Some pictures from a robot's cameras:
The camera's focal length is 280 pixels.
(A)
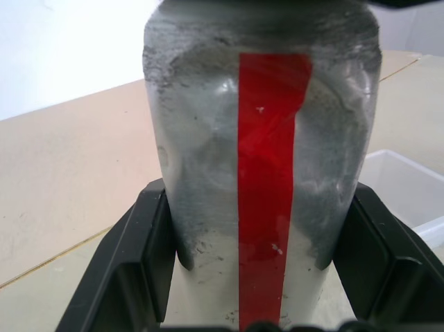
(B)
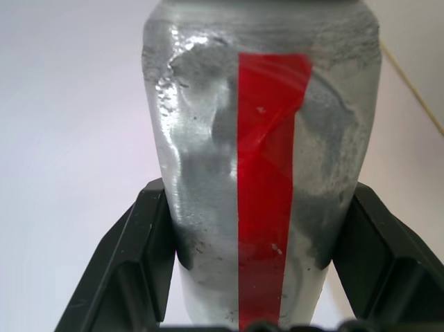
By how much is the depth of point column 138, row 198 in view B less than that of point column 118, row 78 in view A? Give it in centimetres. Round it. 56 centimetres.
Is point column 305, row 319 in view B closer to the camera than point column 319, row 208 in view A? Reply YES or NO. NO.
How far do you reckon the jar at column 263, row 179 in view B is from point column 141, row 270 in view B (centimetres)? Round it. 3 centimetres.
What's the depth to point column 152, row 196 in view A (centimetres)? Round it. 8 centimetres.
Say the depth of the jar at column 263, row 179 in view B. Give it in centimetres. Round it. 6 centimetres.
